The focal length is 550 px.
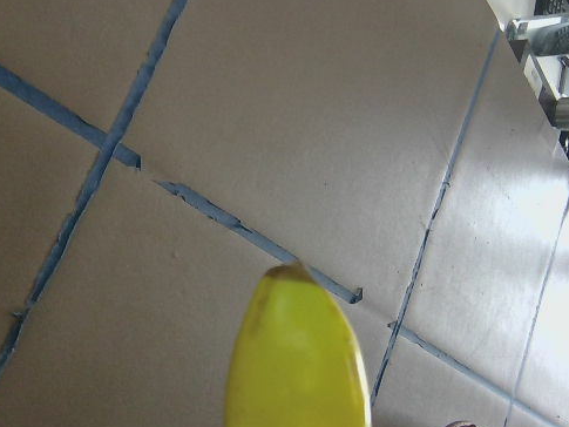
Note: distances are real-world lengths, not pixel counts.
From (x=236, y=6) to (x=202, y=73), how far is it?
5.9 cm

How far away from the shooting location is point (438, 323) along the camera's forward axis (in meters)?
0.676

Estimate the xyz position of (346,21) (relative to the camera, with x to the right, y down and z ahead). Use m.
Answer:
(0.055, -0.170, 0.482)

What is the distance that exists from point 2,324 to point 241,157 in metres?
0.198

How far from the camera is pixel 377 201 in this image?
1.803 feet

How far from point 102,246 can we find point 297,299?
0.214 m

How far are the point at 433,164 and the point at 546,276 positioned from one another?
1.435 feet

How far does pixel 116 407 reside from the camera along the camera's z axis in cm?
35.9

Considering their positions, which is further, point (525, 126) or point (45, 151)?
point (525, 126)

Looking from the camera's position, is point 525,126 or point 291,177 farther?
point 525,126

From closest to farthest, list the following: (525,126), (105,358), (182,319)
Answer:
(105,358) < (182,319) < (525,126)

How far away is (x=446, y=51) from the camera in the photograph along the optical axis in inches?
24.12

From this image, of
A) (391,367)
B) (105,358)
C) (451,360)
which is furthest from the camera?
(451,360)

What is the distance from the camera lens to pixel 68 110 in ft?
1.013

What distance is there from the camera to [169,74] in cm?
35.5

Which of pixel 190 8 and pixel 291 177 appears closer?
pixel 190 8

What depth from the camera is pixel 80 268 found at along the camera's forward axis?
32.7 cm

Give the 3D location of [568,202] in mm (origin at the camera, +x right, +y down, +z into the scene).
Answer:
(489, -20, 975)

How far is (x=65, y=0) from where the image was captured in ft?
0.981

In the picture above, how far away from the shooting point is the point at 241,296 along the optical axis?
430mm

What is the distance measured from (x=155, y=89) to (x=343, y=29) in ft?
0.670

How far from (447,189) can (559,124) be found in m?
0.438

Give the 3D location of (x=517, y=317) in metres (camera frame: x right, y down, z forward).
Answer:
(0.355, 0.158, 0.862)
